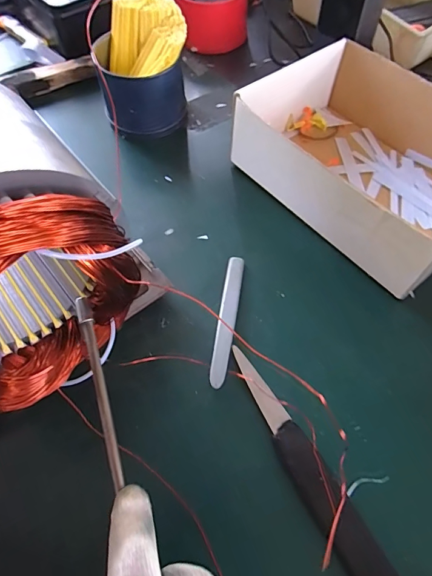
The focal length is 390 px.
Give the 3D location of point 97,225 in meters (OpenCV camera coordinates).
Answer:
(-0.060, -0.031, 0.198)

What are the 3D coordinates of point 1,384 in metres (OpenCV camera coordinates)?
(-0.131, 0.059, 0.238)

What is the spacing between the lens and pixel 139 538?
17.3 centimetres

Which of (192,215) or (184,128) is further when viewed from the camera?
(184,128)

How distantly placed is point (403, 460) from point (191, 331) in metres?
0.19

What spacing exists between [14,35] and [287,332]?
22.56 inches

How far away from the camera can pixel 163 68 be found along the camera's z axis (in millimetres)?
410

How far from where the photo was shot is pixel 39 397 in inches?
9.73

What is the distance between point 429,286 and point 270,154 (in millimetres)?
200

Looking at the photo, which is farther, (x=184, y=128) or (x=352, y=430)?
(x=184, y=128)

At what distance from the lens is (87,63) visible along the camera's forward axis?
20.29 inches

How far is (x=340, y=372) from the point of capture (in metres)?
0.33

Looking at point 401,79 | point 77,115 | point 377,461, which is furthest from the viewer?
point 77,115

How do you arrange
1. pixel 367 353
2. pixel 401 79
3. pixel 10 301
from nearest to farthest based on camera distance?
pixel 10 301, pixel 367 353, pixel 401 79

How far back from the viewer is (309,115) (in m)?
0.47

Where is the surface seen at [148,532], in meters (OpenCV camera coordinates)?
(-0.031, 0.112, 0.177)

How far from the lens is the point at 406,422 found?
307 millimetres

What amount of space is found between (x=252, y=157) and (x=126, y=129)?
0.16m

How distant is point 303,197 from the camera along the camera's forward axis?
1.271 feet

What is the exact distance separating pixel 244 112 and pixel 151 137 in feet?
0.46

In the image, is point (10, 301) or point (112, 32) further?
point (112, 32)

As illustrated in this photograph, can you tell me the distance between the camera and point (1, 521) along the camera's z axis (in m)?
0.41

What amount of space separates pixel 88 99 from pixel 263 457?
0.47m
